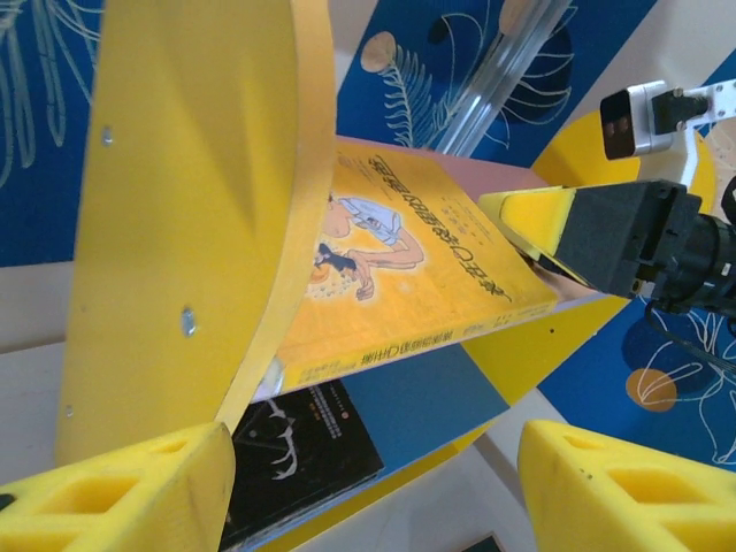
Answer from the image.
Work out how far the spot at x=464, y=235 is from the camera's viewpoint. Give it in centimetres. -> 29.0 centimetres or so.
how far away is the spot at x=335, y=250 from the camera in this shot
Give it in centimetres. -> Looks like 21.2 centimetres.
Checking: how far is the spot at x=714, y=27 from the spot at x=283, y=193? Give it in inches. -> About 25.4 inches, straight-line.
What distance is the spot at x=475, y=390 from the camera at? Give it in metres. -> The depth is 0.627 metres.
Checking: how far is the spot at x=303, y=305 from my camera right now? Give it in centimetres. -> That's 17.6 centimetres.
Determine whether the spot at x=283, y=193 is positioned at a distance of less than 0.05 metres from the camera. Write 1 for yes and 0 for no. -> 0
